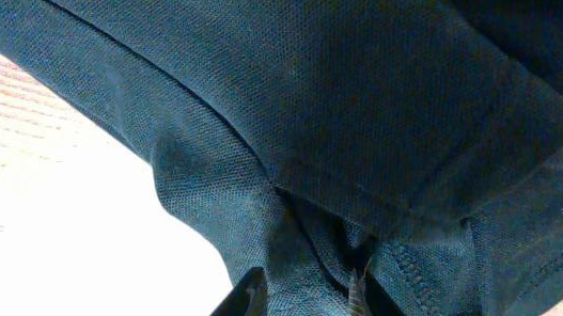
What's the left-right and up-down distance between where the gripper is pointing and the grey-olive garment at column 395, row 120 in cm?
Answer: 2.6 to the right and 4.0 up
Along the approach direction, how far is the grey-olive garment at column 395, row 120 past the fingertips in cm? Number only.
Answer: 3.0
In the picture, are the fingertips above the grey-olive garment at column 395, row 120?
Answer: no
